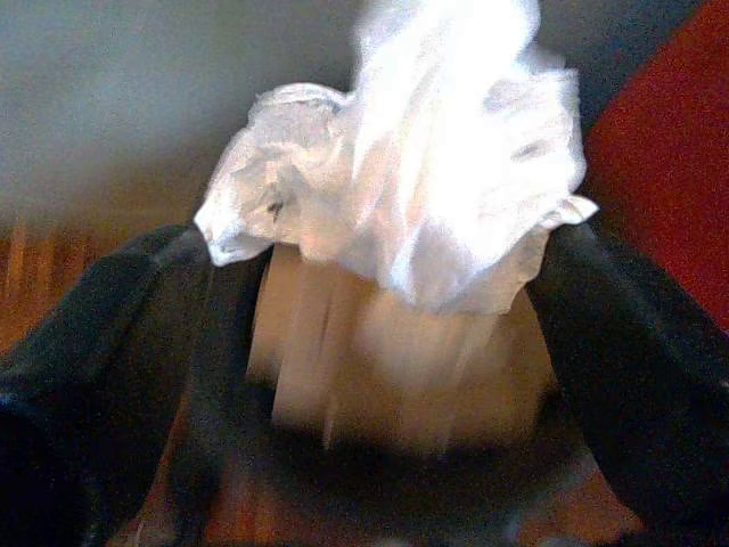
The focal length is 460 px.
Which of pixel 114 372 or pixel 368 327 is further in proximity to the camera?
pixel 368 327

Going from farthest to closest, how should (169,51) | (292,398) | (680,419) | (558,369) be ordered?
(292,398), (169,51), (558,369), (680,419)

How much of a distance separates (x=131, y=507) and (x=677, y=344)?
0.268 ft

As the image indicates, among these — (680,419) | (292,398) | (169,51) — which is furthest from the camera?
(292,398)

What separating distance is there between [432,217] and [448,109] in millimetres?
21

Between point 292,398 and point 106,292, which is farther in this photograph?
point 292,398

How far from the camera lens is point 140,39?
25.9 centimetres

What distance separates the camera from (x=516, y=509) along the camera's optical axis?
0.831ft

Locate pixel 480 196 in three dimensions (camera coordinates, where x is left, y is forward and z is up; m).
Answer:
(-0.022, 0.086, 0.013)

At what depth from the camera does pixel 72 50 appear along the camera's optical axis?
0.262 meters

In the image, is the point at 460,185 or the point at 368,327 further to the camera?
the point at 368,327

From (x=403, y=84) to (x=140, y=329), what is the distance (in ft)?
0.207

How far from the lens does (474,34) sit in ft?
0.289

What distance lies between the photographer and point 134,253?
7.8 cm

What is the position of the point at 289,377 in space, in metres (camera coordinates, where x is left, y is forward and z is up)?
(0.059, 0.362, -0.087)

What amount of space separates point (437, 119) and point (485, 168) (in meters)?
0.013

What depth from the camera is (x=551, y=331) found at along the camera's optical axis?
0.279ft

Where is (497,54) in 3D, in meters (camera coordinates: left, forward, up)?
(-0.026, 0.090, 0.042)

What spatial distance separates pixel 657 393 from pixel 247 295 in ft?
1.101

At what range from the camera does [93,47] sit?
0.261 meters

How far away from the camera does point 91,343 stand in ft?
0.198

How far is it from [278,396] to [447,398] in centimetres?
13.8

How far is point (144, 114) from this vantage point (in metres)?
0.325
